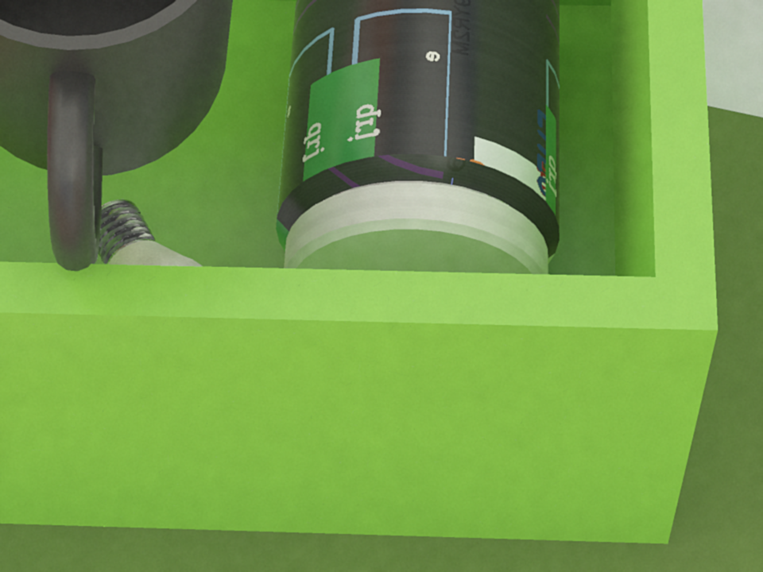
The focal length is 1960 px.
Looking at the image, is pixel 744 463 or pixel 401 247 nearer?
pixel 401 247

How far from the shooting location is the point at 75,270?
450 mm

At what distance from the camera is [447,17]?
53.4cm

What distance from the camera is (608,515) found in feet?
1.726

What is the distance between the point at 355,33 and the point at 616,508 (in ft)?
0.483

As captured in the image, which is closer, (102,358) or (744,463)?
(102,358)

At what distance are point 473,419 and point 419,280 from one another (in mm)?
50

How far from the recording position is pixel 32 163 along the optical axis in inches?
20.00

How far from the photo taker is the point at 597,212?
23.35 inches

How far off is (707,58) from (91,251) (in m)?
0.259

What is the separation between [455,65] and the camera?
527 mm

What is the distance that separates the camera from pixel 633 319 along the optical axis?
1.442 feet

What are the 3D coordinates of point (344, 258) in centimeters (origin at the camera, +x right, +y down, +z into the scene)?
(-1.0, -0.7, 51.9)

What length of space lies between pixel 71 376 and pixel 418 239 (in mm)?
98

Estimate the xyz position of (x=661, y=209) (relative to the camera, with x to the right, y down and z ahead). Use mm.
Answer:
(65, -18, 454)

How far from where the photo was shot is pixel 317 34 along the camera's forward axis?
1.799ft

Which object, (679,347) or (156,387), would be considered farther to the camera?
(156,387)
